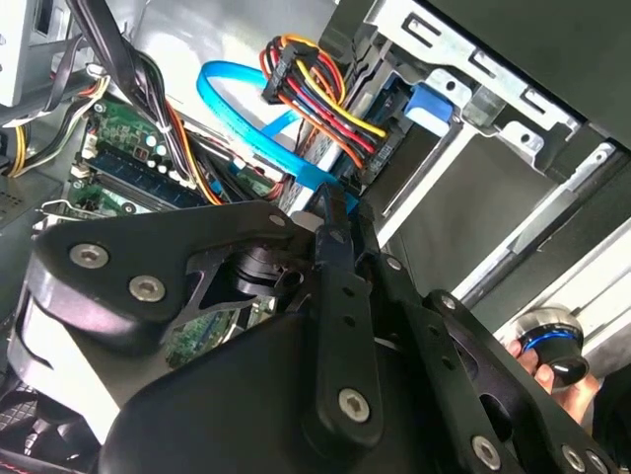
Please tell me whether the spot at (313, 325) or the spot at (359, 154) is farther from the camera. The farther one is the spot at (359, 154).
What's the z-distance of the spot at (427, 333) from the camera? Depth: 9.1 centimeters.
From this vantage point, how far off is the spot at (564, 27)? I'd estimate 11.2 centimeters.
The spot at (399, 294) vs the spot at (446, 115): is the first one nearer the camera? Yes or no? Yes
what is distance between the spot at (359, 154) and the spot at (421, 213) That's roughly 15.1 centimeters.
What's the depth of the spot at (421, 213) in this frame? 28.9 centimeters from the camera.
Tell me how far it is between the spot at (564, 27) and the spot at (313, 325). ~11.2 centimeters
